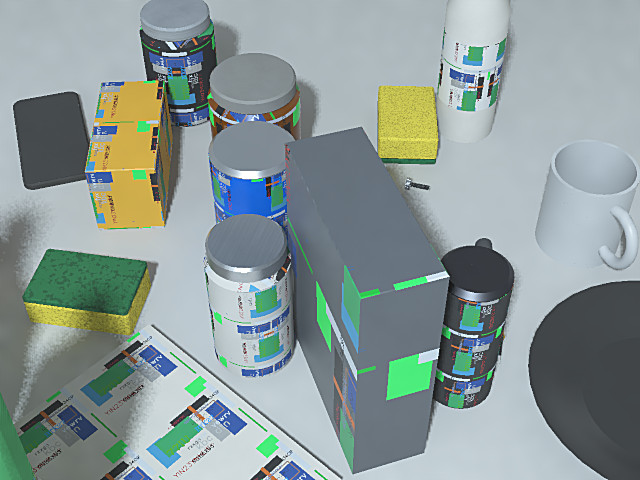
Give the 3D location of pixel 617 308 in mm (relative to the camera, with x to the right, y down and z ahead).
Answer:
(247, 57, 781)

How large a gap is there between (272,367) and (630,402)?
279 millimetres

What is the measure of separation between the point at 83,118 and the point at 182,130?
10.8 cm

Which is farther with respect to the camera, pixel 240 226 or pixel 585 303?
pixel 585 303

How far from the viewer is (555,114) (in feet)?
3.24

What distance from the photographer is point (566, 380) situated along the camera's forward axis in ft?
2.42

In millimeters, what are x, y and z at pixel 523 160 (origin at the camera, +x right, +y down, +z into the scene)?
(203, -79, 935)

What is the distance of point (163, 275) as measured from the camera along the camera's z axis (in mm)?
827

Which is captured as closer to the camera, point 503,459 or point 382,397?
point 382,397

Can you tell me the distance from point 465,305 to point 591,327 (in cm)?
18.3

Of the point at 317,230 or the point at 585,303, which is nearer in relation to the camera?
the point at 317,230

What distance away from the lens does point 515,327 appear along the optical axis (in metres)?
0.79

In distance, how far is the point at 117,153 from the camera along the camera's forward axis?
83.2 centimetres

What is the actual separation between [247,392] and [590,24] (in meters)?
0.65

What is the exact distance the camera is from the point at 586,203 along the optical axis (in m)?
0.78

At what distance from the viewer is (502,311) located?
652 mm

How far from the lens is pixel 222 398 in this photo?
2.374 ft
